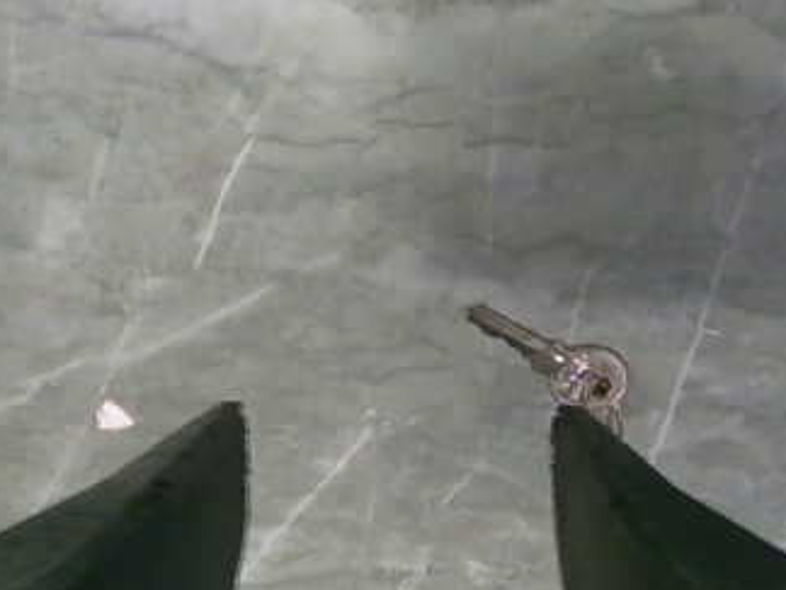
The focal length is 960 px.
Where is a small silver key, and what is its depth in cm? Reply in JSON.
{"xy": [551, 365], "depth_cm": 18.8}
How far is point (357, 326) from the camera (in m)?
0.189
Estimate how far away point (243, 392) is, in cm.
20.2
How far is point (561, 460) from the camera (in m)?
0.134
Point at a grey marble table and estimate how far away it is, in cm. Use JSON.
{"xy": [127, 91], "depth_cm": 16.4}
